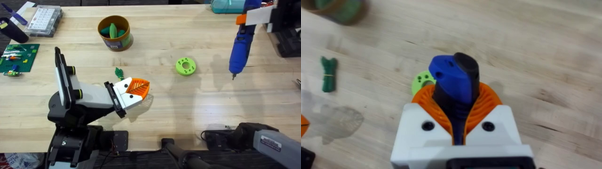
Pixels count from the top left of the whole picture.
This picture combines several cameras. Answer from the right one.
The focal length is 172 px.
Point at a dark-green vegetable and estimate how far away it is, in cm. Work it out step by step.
Pixel: (328, 74)
Edge pixels: (328, 59), (328, 92)
Size in the image = 92 - 59 = 33 px
Real size ≈ 9.5 cm
Depth = focal length * real size / size in the image = 172 * 9.5 / 33 = 49.5 cm
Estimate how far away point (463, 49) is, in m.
0.457
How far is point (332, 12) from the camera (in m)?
0.431
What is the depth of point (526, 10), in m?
0.445
